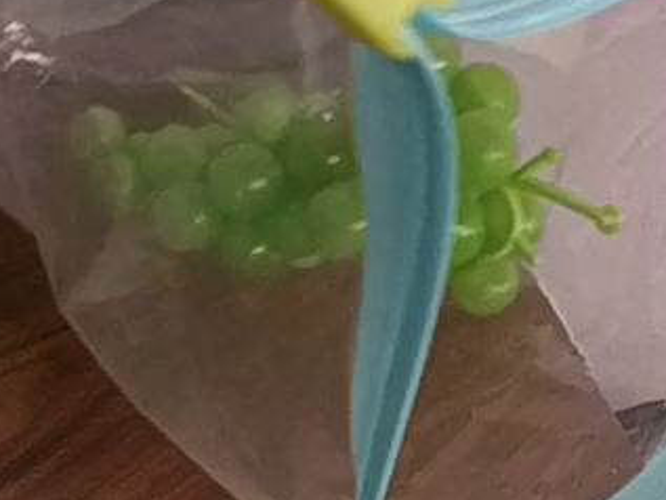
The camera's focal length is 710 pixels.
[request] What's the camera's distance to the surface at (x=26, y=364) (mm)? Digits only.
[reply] 244
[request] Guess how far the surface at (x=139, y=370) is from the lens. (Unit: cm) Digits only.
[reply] 27.0
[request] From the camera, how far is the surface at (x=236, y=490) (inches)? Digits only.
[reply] 10.9
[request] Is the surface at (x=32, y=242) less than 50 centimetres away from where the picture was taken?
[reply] Yes
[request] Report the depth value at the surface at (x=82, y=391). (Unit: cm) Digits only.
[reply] 25.5
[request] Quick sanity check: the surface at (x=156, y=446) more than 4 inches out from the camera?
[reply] Yes
